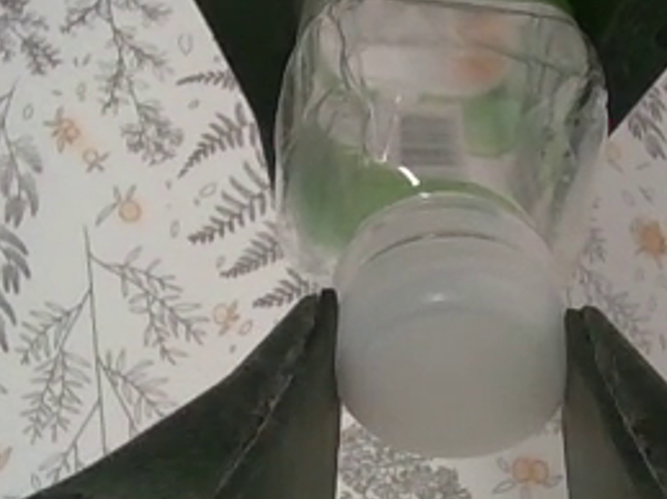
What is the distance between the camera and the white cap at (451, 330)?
133 millimetres
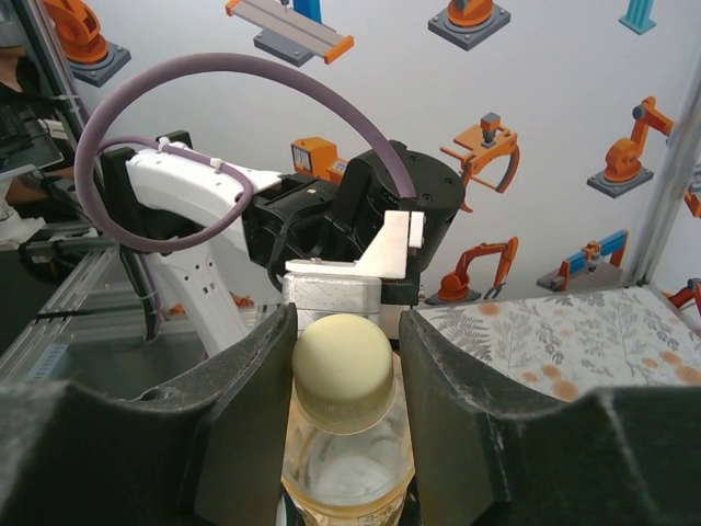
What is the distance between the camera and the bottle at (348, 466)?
142 millimetres
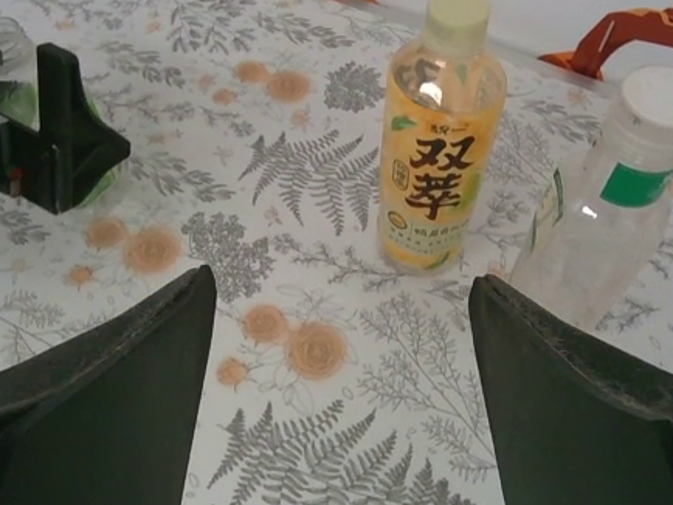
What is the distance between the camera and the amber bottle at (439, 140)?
311 millimetres
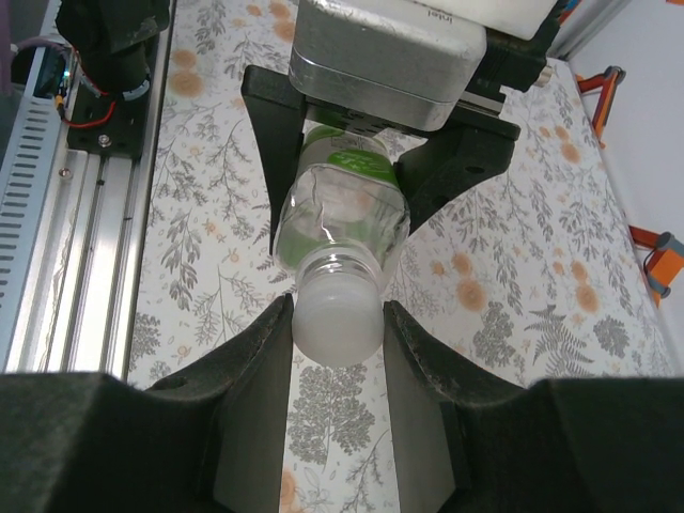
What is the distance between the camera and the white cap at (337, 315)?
136 millimetres
